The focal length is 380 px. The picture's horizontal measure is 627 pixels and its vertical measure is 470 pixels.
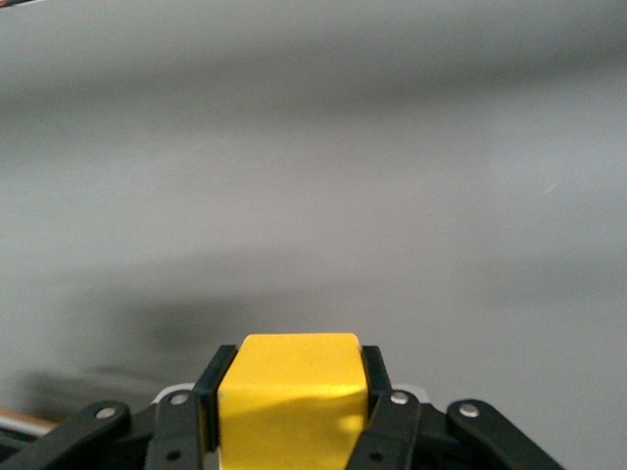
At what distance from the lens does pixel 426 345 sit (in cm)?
49.9

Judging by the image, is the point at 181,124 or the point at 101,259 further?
the point at 101,259

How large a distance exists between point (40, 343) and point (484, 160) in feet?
2.215

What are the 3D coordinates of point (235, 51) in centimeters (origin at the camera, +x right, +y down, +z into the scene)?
(-9.8, -22.5, 45.7)

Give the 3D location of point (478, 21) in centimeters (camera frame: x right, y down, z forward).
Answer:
(18.3, -24.3, 42.3)

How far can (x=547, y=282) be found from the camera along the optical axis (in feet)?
1.530

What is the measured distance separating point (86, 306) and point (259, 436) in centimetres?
53.8

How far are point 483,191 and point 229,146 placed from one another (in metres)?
0.317

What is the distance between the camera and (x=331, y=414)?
112 millimetres

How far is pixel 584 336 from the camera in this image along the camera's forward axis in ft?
1.555

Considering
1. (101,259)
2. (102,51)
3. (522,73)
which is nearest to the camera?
(522,73)

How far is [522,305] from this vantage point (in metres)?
0.475

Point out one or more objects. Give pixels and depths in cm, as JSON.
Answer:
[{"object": "block", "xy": [291, 398], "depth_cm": 11.2}]

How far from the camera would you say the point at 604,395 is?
0.486 m

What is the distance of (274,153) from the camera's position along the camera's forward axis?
18.68 inches

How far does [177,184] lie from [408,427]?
1.518ft

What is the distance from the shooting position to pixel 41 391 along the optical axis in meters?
0.582
